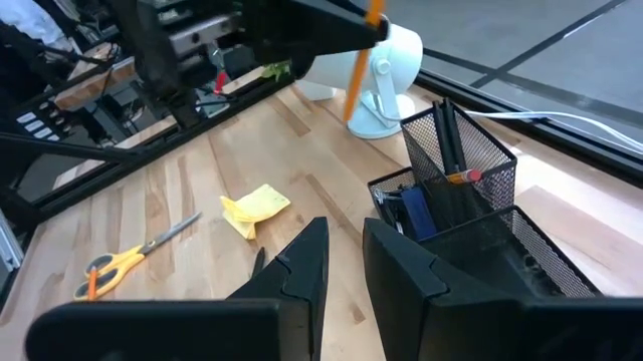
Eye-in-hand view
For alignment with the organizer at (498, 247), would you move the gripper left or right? Right
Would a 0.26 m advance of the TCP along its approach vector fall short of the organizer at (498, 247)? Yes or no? No
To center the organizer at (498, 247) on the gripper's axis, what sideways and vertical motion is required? Right: 0.145 m, down: 0.101 m
